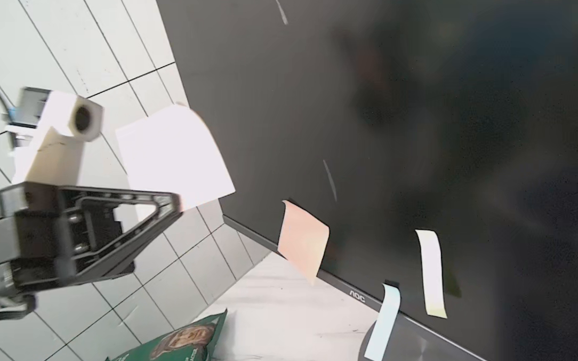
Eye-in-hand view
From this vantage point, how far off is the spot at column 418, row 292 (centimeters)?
31.4

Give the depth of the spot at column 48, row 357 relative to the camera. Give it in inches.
28.3

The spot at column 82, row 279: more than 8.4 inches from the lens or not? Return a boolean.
true

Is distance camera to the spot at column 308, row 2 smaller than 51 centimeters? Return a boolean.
true

